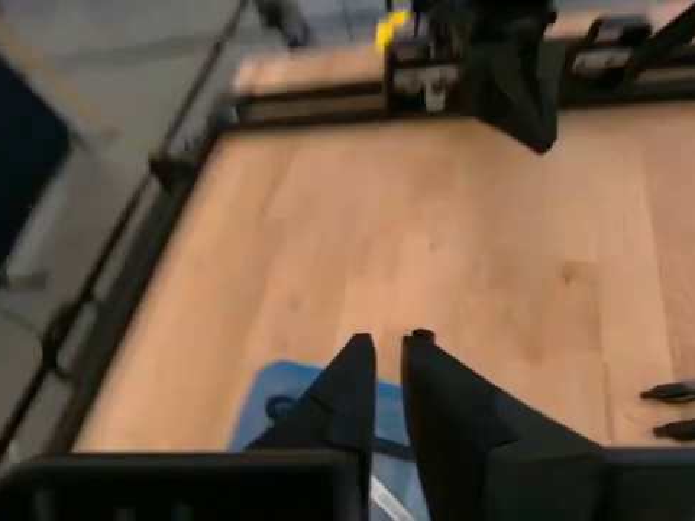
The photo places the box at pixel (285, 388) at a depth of forty-two centimetres.
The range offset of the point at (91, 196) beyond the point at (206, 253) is one hundred fifty-three centimetres.
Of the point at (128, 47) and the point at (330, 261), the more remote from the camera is the point at (128, 47).
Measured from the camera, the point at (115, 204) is two hundred three centimetres away.
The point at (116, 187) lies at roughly two hundred ten centimetres from the camera.
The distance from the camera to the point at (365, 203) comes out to fifty-seven centimetres.
